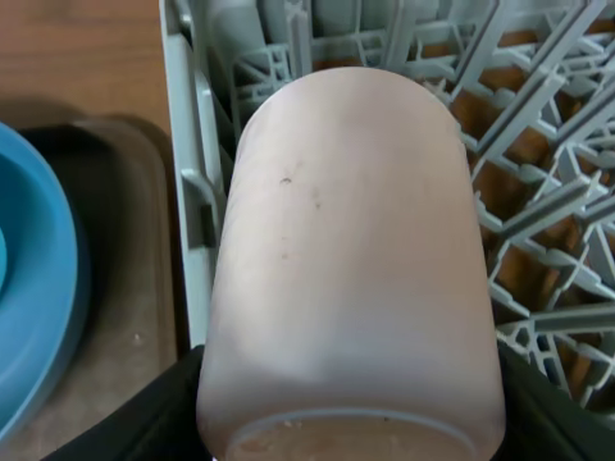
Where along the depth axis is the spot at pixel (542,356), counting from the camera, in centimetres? Around 21 centimetres.
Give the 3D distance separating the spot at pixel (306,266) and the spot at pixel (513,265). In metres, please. Best guess: 0.20 metres.
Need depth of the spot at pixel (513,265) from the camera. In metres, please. Roughly 0.24 metres.
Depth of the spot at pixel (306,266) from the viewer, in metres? Approximately 0.07 metres.
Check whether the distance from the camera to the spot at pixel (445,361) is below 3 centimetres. No.
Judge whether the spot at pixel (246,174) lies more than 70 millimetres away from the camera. Yes.
